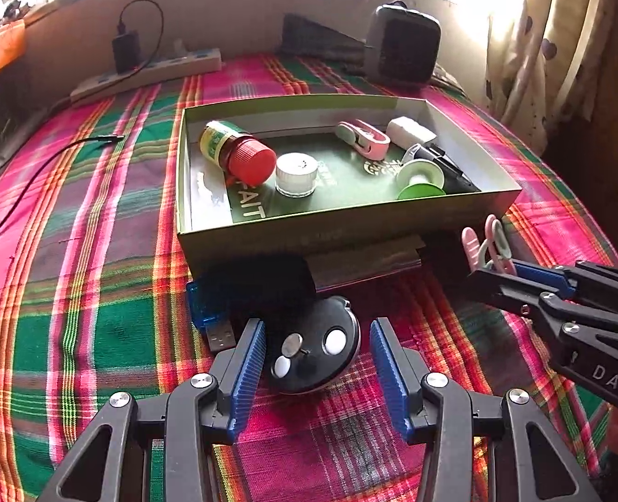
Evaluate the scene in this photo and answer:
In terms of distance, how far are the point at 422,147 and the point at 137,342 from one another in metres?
0.237

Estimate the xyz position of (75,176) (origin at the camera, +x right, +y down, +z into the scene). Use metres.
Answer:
(-0.213, -0.068, 0.190)

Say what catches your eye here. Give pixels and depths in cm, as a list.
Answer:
- cloth (84, 289): 13.0 cm
- jar (235, 153): 17.0 cm
- white cap (297, 174): 17.1 cm

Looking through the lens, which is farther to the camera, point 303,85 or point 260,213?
point 303,85

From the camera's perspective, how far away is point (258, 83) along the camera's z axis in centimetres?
32.3

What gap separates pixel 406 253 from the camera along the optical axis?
0.514 ft

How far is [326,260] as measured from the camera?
14.9 centimetres

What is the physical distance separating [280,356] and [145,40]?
21.55 inches

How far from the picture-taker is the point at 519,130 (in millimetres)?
470

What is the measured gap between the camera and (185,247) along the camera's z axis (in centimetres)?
11.8

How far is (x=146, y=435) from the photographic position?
2.38 inches

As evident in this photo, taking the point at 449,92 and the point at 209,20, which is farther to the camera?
the point at 449,92

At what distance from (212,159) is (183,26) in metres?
0.405

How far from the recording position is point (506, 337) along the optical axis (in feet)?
0.451

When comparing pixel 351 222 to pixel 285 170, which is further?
pixel 285 170

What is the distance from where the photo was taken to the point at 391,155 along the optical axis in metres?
0.235

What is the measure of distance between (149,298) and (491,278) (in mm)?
178

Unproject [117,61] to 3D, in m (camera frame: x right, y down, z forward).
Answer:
(-0.297, -0.292, 0.293)
